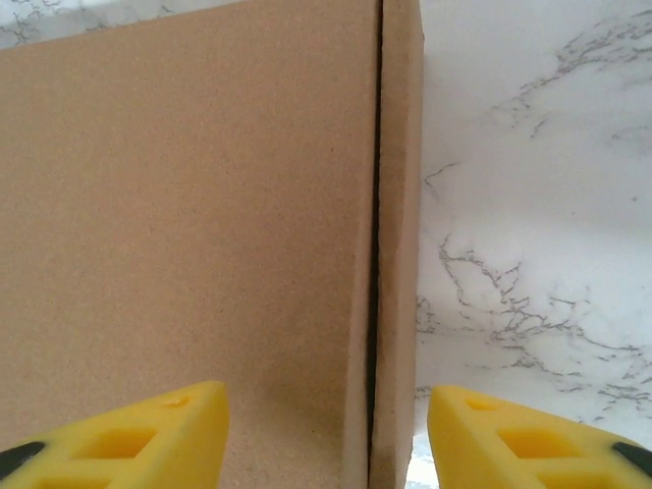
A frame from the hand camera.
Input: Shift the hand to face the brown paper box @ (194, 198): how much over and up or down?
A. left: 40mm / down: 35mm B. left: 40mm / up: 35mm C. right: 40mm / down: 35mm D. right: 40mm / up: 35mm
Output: B. left: 40mm / up: 35mm
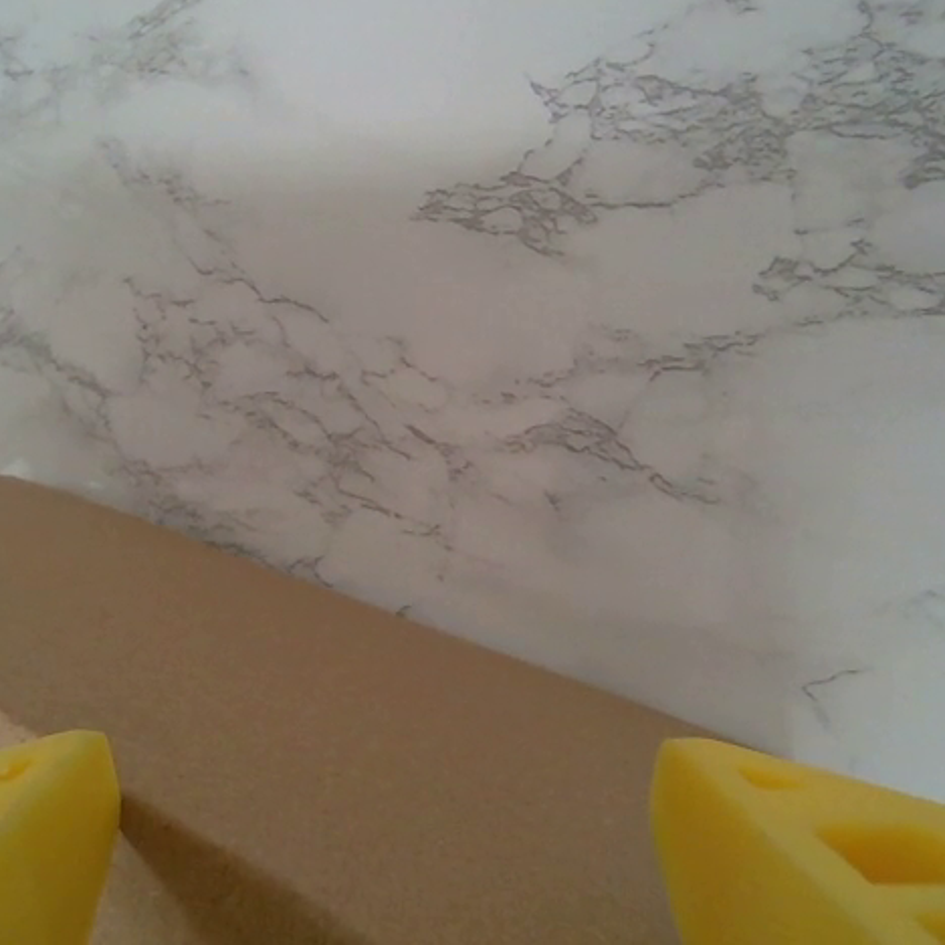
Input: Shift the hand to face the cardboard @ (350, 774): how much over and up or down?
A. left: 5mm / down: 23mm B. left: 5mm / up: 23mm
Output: A. left: 5mm / down: 23mm
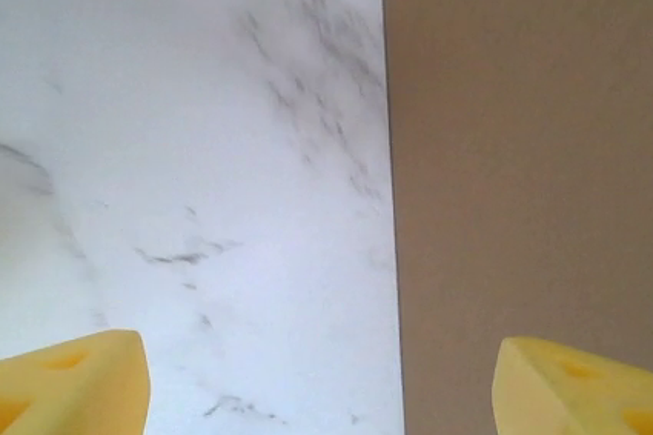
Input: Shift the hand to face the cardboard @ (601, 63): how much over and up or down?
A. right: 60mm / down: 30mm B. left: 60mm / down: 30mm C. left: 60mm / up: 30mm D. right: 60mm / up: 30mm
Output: D. right: 60mm / up: 30mm
